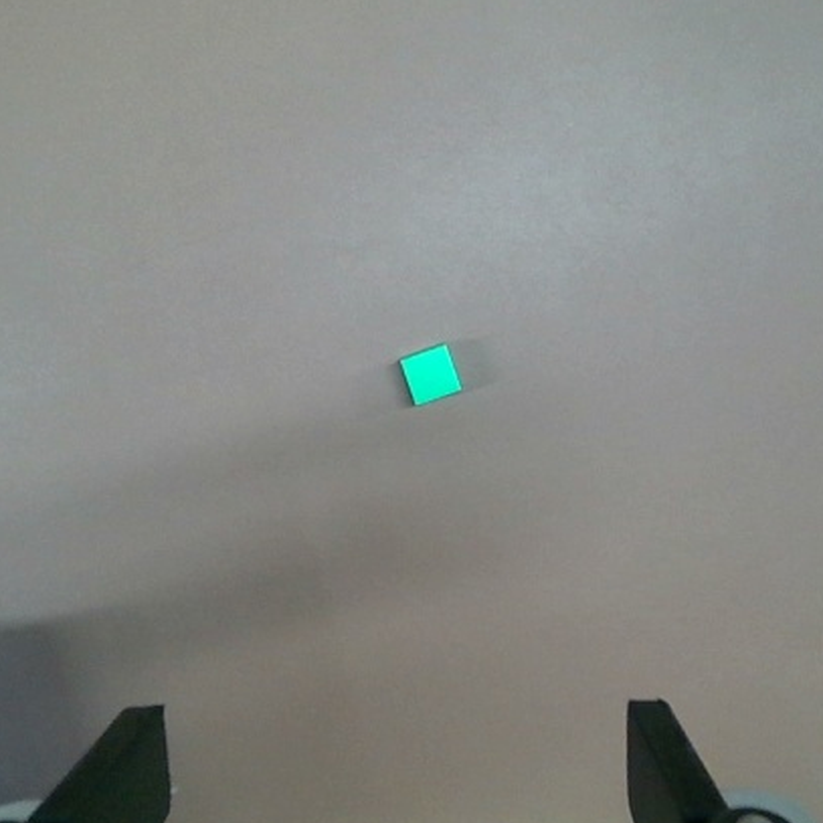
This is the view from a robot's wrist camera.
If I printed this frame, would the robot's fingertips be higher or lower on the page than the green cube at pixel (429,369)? Lower.
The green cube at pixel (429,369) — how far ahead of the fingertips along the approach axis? 0.418m.
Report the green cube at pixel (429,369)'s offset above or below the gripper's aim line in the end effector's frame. 0.058m up.
